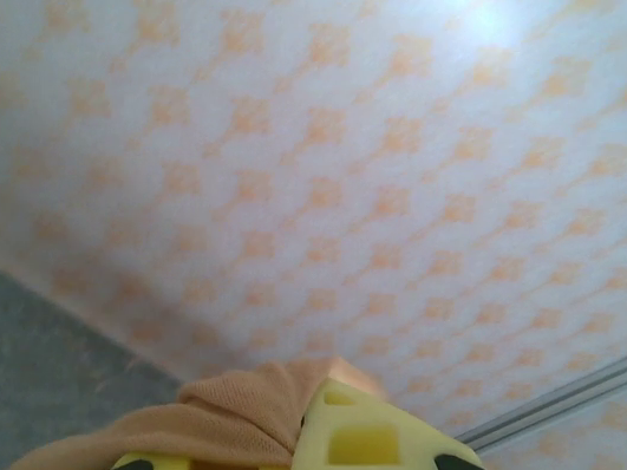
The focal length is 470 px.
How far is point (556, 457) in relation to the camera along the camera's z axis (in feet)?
2.772

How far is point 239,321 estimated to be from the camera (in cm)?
73.7

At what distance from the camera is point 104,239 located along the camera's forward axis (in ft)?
2.063

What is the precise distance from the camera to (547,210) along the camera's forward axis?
0.662 m

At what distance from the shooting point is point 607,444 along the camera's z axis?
2.660 ft

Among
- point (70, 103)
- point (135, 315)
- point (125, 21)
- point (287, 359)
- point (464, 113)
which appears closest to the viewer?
point (125, 21)

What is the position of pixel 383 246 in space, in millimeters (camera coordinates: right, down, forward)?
(99, 16, 674)

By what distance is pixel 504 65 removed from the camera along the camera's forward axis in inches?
21.35

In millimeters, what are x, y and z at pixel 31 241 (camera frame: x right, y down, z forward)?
(-392, 9, 620)

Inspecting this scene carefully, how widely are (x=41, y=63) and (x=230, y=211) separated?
10.98 inches

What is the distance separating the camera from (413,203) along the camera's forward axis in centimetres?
63.8

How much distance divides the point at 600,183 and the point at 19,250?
0.805 metres

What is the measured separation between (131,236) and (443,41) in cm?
46.6

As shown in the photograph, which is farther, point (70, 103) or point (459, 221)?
point (459, 221)

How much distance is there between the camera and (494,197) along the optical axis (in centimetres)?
64.2

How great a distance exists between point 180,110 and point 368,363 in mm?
527

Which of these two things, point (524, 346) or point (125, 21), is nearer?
point (125, 21)

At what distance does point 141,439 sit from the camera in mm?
62

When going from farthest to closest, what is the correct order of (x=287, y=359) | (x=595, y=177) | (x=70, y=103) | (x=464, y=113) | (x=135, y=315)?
(x=287, y=359) → (x=135, y=315) → (x=595, y=177) → (x=464, y=113) → (x=70, y=103)

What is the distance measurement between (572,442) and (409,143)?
644 mm

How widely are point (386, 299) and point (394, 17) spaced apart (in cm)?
40.9

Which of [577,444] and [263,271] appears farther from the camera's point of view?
[577,444]

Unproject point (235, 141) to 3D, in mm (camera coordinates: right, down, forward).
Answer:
(-96, -115, 566)
